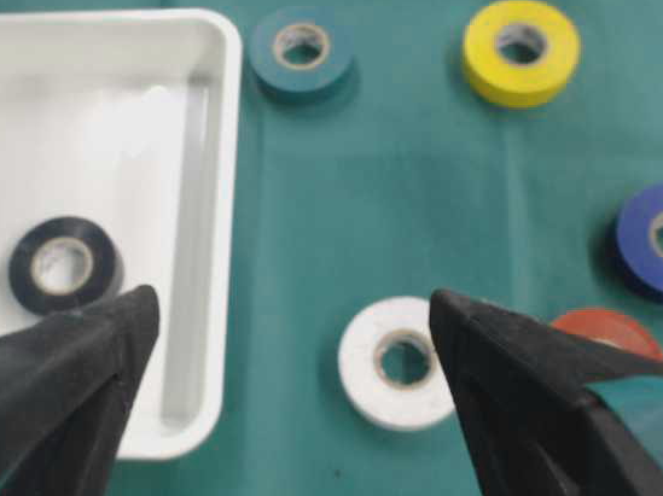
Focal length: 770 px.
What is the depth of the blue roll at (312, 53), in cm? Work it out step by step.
Actual size ≈ 7.0 cm
Opposite edges: (249, 53), (352, 53)
Size in pixels = 352 − 249 = 103 px
Depth = focal length × actual size ÷ size in pixels = 770 × 7.0 ÷ 103 = 52.3 cm
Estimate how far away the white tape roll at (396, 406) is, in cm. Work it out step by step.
Actual size ≈ 7.7 cm
Opposite edges: (375, 303), (407, 430)
Size in pixels = √((407 − 375)² + (430 − 303)²) = 131 px
Depth = focal length × actual size ÷ size in pixels = 770 × 7.7 ÷ 131 = 45.3 cm
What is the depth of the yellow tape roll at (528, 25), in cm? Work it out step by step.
Actual size ≈ 7.6 cm
Opposite edges: (463, 53), (579, 53)
Size in pixels = 579 − 463 = 116 px
Depth = focal length × actual size ÷ size in pixels = 770 × 7.6 ÷ 116 = 50.4 cm
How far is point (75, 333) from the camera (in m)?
0.126
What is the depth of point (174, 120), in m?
0.530
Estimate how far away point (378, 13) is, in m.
0.551
